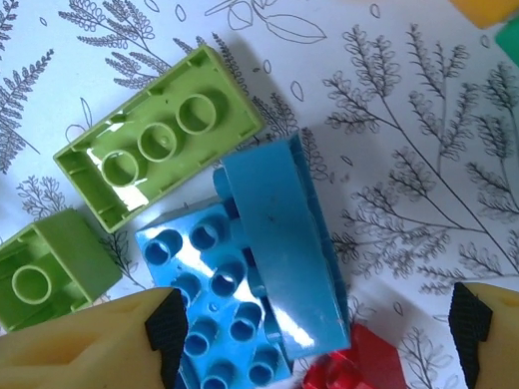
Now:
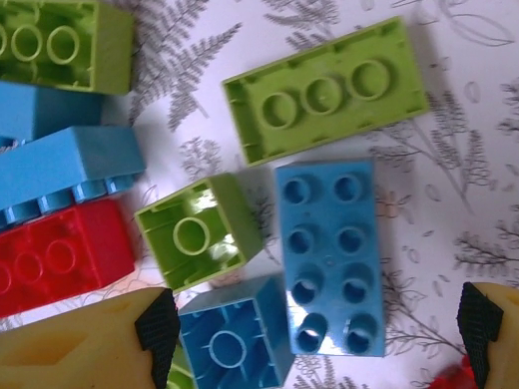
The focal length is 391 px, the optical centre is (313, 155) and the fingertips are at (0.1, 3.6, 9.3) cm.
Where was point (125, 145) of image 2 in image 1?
out of view
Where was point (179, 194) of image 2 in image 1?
[8, 245]
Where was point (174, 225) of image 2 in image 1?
[11, 277]
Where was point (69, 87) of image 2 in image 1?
out of view
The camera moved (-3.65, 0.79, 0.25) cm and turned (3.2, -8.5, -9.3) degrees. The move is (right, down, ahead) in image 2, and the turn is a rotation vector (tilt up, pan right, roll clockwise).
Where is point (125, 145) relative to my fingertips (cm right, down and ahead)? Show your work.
Same point in image 1: out of view, so can't triangulate
Depth ≈ 15.2 cm
Right of the camera = (x − centre x) × depth ÷ focal length = (125 − 313) × 15.2 ÷ 391 = -7.3 cm
Down from the camera = (y − centre y) × depth ÷ focal length = (145 − 155) × 15.2 ÷ 391 = -0.4 cm
From the fingertips = (right, down, depth) − fingertips = (-7.3, -0.4, 15.2) − (0.1, 3.6, 9.3) = (-7.4, -4.0, 5.9) cm
Would closing now pinch that exact spot? no
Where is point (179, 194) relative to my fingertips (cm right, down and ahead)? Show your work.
Same point in image 1: (8, 245)
Lens distortion: small
Corrected for the turn = (8, 245) rotated by (-3.2, 8.5, 9.3) degrees = (79, 216)
Parallax in x = 79 − 179 = -100 px
Pixels from centre = 79 − 313 = -234 px
Depth = (focal length × move right − pixels from centre × move ahead) ÷ parallax = (391 × (-3.65) − (-234) × 0.25) ÷ (-100) = (-1427.15 − (-58.5)) ÷ (-100) = -1368.65 ÷ (-100) = 13.7 cm
Right of the camera = (x − centre x) × depth ÷ focal length = (179 − 313) × 13.7 ÷ 391 = -4.7 cm
Down from the camera = (y − centre y) × depth ÷ focal length = (194 − 155) × 13.7 ÷ 391 = 1.4 cm
From the fingertips = (right, down, depth) − fingertips = (-4.7, 1.4, 13.7) − (0.1, 3.6, 9.3) = (-4.8, -2.2, 4.4) cm
Would closing now pinch that exact spot? no
